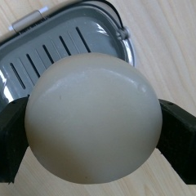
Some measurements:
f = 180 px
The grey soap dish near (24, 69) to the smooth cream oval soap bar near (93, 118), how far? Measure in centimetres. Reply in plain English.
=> Taking depth into account, the grey soap dish near (24, 69) and the smooth cream oval soap bar near (93, 118) are 13 cm apart.
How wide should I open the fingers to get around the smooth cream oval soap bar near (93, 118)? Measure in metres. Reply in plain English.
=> Width-wise, the smooth cream oval soap bar near (93, 118) comes in at 0.06 m.
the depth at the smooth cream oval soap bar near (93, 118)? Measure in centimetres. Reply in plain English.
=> In camera coordinates, the smooth cream oval soap bar near (93, 118) has a depth of 8 cm.
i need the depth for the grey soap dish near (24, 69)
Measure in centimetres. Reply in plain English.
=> The camera sees the grey soap dish near (24, 69) at a depth of 18 cm.
